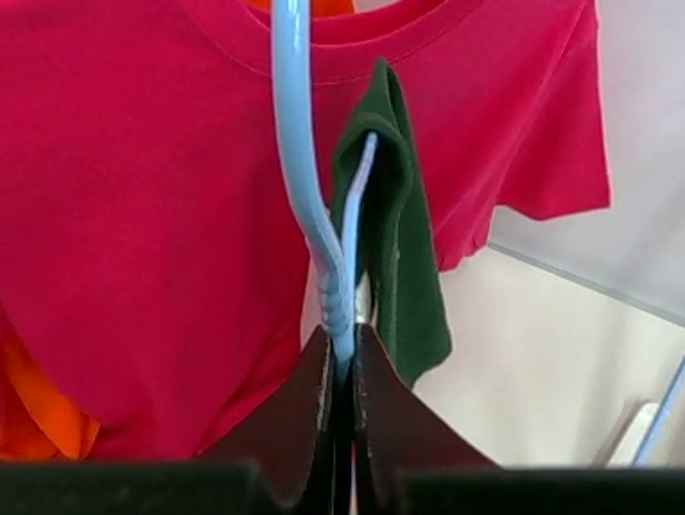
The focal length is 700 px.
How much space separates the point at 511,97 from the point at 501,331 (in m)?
0.361

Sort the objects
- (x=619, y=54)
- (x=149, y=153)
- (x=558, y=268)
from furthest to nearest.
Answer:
(x=558, y=268) → (x=619, y=54) → (x=149, y=153)

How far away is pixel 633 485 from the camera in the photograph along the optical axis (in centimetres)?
3.4

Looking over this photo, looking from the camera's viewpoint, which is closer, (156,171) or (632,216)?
(156,171)

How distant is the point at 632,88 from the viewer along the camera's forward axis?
0.583 m

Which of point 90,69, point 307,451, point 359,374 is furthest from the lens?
point 90,69

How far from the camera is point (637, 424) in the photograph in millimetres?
639

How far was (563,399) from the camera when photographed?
66.6cm

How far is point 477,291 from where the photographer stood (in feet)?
2.390

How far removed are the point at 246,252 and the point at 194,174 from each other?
7.4 centimetres

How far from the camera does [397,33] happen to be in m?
0.357

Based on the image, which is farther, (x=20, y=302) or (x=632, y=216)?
(x=632, y=216)

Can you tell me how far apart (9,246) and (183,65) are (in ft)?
0.372

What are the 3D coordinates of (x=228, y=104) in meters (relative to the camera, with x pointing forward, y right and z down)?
(0.330, -0.053, -0.072)

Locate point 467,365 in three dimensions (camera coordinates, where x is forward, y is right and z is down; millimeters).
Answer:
(674, 120, 104)

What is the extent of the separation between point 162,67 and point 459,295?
0.484m

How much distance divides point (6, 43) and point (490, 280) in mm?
568

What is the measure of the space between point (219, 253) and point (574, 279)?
19.13 inches

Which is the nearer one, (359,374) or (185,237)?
(359,374)

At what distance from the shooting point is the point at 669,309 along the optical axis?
749 millimetres

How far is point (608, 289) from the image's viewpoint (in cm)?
75.4

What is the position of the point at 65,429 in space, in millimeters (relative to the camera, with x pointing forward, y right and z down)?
(487, -192, 119)

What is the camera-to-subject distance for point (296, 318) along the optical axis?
1.671 feet
